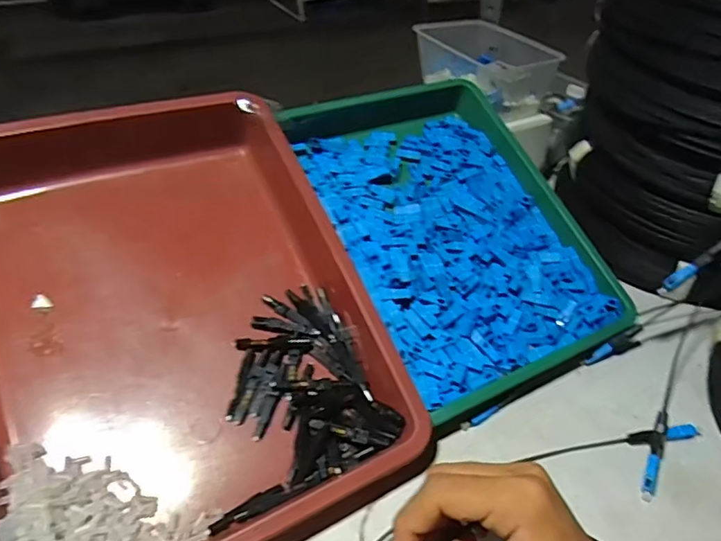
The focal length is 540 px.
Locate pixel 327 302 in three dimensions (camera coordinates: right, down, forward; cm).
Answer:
(-2.5, 2.6, 44.5)

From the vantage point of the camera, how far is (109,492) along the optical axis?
36.5 centimetres

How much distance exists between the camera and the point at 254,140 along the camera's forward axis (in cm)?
51.8

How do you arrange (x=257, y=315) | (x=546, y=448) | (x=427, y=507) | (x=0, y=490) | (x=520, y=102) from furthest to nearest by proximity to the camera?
(x=520, y=102), (x=257, y=315), (x=546, y=448), (x=0, y=490), (x=427, y=507)

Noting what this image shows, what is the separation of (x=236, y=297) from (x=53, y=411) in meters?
0.141

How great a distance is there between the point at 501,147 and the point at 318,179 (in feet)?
0.638

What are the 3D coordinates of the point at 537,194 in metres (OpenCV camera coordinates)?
(0.176, -0.076, 0.517)

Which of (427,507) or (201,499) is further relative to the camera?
(201,499)

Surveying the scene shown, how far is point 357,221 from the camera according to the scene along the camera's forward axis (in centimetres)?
48.7

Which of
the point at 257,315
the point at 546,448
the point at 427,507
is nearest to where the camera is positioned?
the point at 427,507

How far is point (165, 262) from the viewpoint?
0.459m

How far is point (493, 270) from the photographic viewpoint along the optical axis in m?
0.476

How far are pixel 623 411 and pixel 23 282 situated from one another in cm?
46.9

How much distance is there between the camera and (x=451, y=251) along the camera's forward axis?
483mm

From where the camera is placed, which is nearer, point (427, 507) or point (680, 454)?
point (427, 507)

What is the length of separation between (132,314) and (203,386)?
0.079 meters

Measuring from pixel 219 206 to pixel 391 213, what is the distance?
152 millimetres

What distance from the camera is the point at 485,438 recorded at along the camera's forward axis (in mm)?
400

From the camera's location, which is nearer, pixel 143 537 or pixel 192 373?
pixel 143 537

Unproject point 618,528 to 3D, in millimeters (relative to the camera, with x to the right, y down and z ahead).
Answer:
(172, 172, 335)

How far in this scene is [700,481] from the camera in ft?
1.164

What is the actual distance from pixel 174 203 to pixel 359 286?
0.616 ft

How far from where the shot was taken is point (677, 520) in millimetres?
338
